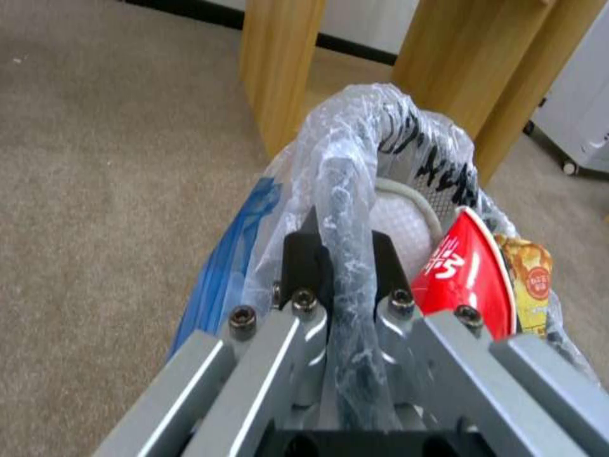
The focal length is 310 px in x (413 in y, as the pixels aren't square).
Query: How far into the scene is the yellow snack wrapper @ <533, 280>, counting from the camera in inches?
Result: 7.4 inches
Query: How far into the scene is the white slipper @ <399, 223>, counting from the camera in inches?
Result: 6.3 inches
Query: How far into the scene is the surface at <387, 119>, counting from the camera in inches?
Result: 6.0 inches
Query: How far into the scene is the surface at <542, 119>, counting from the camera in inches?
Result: 56.3 inches
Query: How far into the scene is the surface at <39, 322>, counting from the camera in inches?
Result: 14.0 inches
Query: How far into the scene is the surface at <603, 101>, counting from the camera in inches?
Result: 48.7 inches
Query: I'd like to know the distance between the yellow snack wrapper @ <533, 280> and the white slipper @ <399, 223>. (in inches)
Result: 4.0 inches
